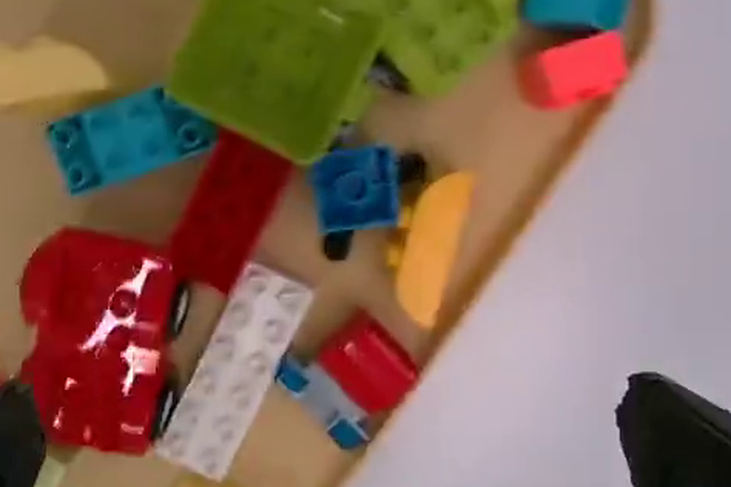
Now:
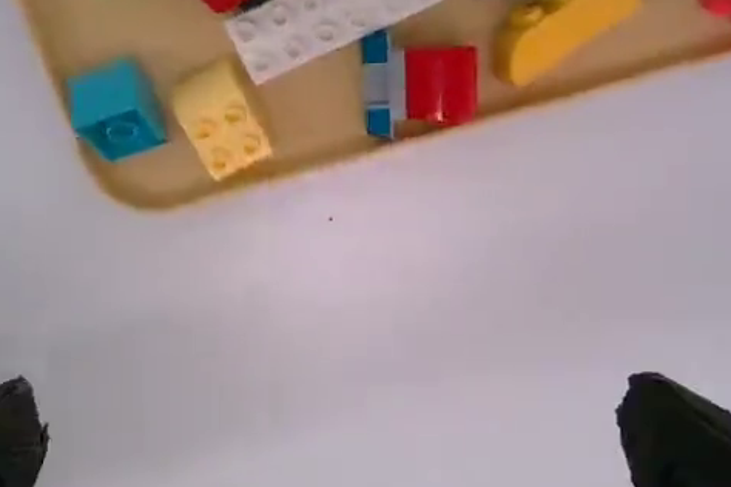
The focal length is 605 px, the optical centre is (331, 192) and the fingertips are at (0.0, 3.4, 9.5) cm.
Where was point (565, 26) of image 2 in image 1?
[428, 242]
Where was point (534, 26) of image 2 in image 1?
[399, 268]
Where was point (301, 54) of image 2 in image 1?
[235, 432]
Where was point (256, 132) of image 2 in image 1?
out of view
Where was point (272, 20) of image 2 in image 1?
[190, 424]
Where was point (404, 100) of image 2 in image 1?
[351, 401]
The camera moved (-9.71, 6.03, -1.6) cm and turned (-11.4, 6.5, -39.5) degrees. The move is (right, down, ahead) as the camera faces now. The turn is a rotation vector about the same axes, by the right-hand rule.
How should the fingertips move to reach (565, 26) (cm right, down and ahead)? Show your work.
In image 1: (428, 242)
Lens distortion: small
With the camera's turn undone = (428, 242) rotated by (11.4, -6.5, 39.5) degrees = (350, 158)
Parallax in x = 350 - 565 = -215 px
Pixels from centre = 350 - 331 = 19 px
Depth = (focal length * move right - pixels from centre * move ahead) / parallax = (605 * (-9.71) - 19 * (-1.6)) / (-215) = (-5874.55 - (-30.4)) / (-215) = -5844.15 / (-215) = 27.2 cm
Right of the camera = (x - centre x) * depth / focal length = (565 - 331) * 27.2 / 605 = 10.5 cm
Down from the camera = (y - centre y) * depth / focal length = (26 - 192) * 27.2 / 605 = -7.5 cm
From the fingertips = (right, down, depth) - fingertips = (10.5, -7.5, 27.2) - (0.0, 3.4, 9.5) = (10.5, -10.9, 17.7) cm
Would closing now pinch that exact spot? no
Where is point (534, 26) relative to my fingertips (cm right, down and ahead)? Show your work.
In image 1: (399, 268)
Lens distortion: small
With the camera's turn undone = (399, 268) rotated by (11.4, -6.5, 39.5) degrees = (312, 159)
Parallax in x = 312 - 534 = -222 px
Pixels from centre = 312 - 331 = -19 px
Depth = (focal length * move right - pixels from centre * move ahead) / parallax = (605 * (-9.71) - (-19) * (-1.6)) / (-222) = (-5874.55 - 30.4) / (-222) = -5904.95 / (-222) = 26.6 cm
Right of the camera = (x - centre x) * depth / focal length = (534 - 331) * 26.6 / 605 = 8.9 cm
Down from the camera = (y - centre y) * depth / focal length = (26 - 192) * 26.6 / 605 = -7.3 cm
From the fingertips = (right, down, depth) - fingertips = (8.9, -7.3, 26.6) - (0.0, 3.4, 9.5) = (8.9, -10.7, 17.1) cm
Would closing now pinch that exact spot? no
